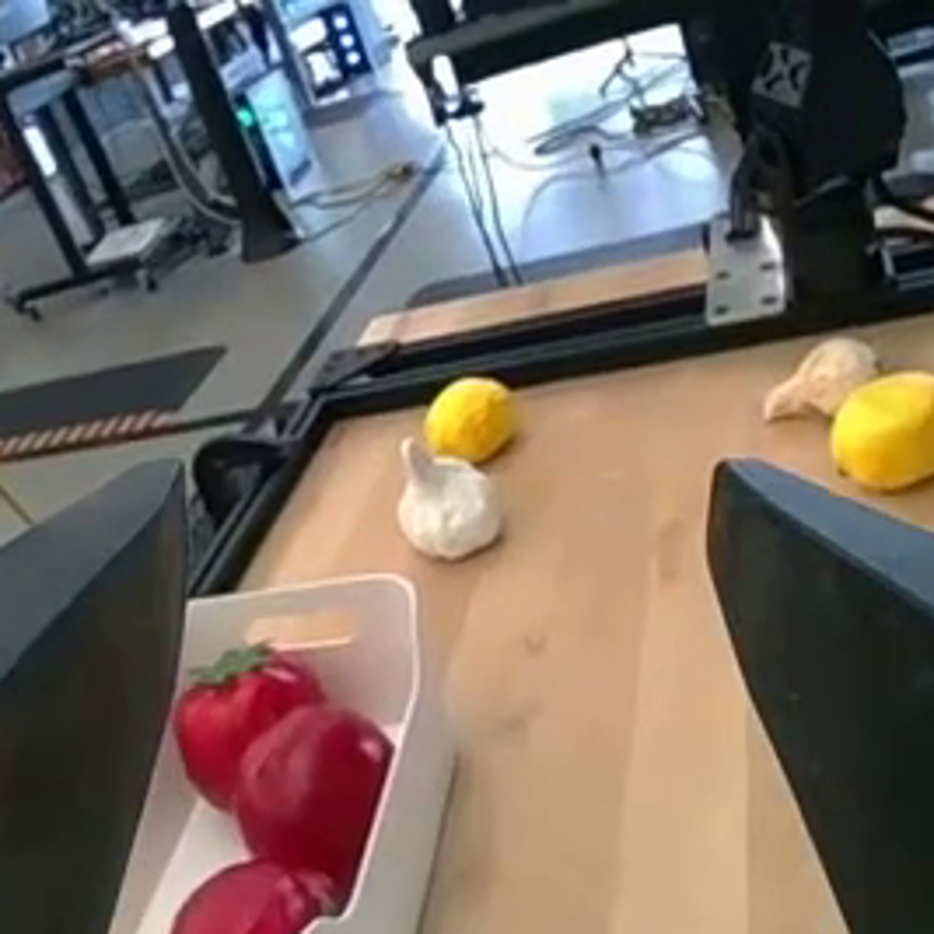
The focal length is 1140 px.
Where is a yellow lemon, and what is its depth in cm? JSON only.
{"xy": [900, 421], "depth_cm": 53.7}
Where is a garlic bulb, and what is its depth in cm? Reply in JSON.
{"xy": [449, 501], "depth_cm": 62.8}
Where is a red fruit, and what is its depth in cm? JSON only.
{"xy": [257, 683], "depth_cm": 48.9}
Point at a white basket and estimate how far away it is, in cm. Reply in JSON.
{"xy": [334, 624], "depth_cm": 51.1}
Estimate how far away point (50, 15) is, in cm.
479.9
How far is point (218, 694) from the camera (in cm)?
49.2
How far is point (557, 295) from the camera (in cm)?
90.8
